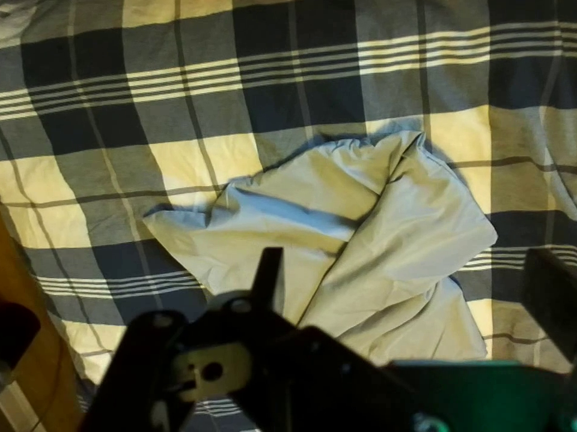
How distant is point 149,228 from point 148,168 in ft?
0.32

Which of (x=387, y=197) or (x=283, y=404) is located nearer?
(x=283, y=404)

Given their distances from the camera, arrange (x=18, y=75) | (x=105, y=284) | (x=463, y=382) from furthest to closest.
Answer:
(x=105, y=284) > (x=18, y=75) > (x=463, y=382)

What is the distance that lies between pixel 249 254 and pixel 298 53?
0.30 meters

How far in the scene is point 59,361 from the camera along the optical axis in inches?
82.63

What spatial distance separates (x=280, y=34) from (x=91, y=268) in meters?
0.51

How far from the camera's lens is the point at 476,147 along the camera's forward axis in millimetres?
570

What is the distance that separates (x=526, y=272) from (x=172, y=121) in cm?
56.1

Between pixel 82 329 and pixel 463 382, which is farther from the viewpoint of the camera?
pixel 82 329

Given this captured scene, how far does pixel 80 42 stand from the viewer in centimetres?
63.1

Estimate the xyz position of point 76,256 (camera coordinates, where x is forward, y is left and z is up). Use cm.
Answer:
(77.3, 35.8, -6.9)

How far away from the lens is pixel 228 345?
0.11m

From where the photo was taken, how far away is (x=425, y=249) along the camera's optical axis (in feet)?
2.05

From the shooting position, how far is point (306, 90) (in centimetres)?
57.6

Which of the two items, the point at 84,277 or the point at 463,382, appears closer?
the point at 463,382

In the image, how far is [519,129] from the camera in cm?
54.8

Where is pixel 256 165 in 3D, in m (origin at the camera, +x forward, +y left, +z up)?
(0.635, 0.044, 0.073)

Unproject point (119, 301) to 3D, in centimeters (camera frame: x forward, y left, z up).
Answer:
(79.4, 29.4, -15.0)

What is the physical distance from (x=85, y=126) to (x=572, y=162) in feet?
2.24

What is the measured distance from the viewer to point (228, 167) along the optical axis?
0.65 meters

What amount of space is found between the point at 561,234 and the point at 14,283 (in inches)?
79.09

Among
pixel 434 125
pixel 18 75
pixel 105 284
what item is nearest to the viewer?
pixel 434 125

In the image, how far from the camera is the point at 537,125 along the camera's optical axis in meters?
0.54
